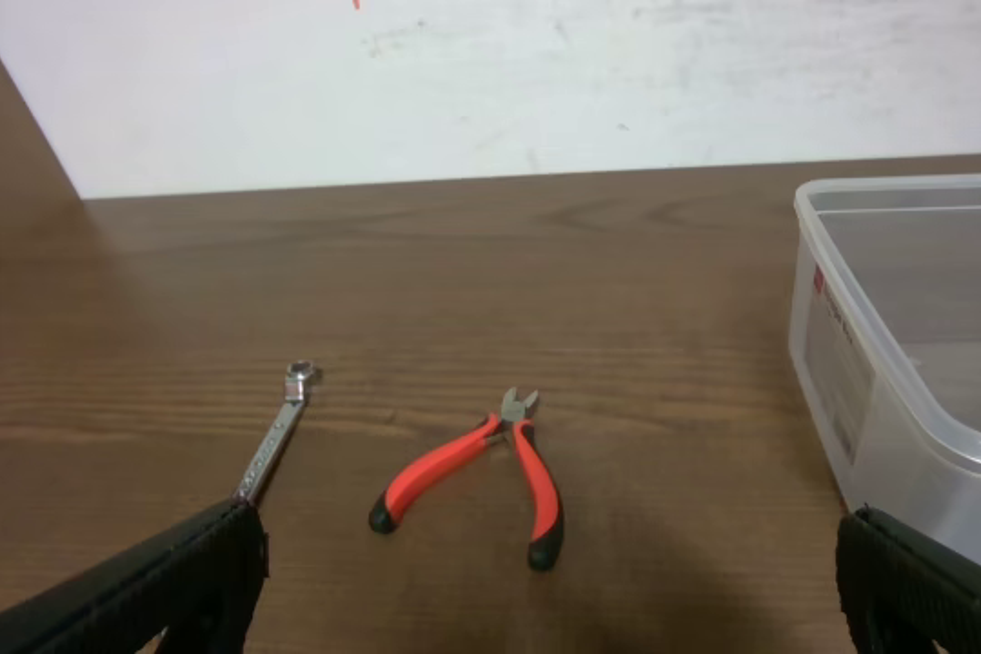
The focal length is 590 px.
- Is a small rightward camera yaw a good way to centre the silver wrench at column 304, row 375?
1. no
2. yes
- 1
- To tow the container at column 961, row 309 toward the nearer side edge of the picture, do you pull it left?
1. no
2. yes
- 1
